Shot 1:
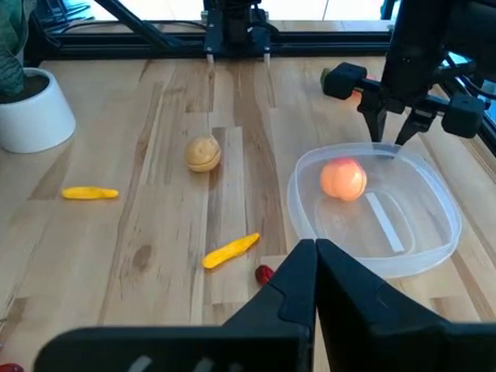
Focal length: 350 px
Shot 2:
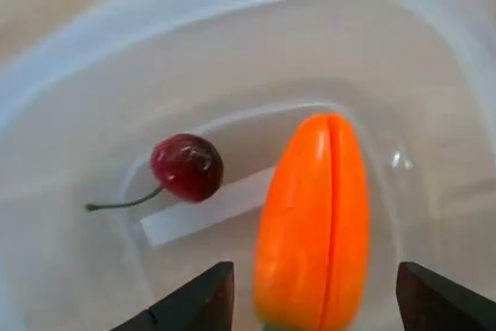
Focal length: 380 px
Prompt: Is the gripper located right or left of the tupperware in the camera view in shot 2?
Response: right

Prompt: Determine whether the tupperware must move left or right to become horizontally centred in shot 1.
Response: left

